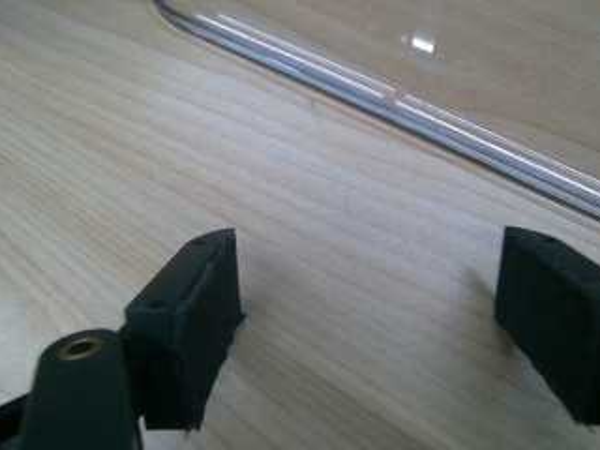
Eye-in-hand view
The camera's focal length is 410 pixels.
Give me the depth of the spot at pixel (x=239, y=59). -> 0.144 meters
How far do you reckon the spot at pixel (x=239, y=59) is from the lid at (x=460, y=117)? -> 0.078 meters
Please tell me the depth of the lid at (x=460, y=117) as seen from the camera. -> 0.127 meters
